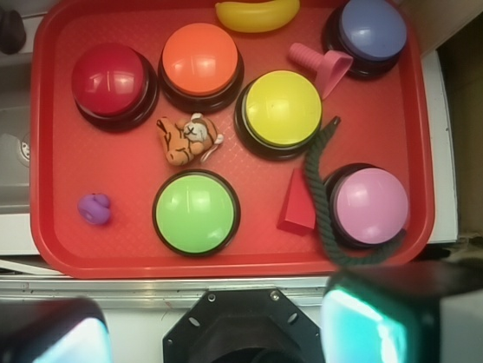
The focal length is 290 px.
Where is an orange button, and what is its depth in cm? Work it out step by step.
Location: (200, 52)
Edge pixels: (162, 59), (237, 59)
Span in the image = 237 - 162 = 75 px
Real span ≈ 6.9 cm
Depth = focal length · real span / span in the image = 290 · 6.9 / 75 = 26.7 cm
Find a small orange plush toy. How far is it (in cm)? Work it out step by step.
Location: (186, 139)
Edge pixels: (161, 143), (222, 134)
Span in the image = √((222 - 161)² + (143 - 134)²) = 62 px
Real span ≈ 5.8 cm
Depth = focal length · real span / span in the image = 290 · 5.8 / 62 = 27.1 cm
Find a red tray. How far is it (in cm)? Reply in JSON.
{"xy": [79, 160], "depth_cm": 28.8}
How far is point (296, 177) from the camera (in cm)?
28.5
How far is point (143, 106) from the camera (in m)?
0.28
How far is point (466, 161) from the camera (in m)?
0.30
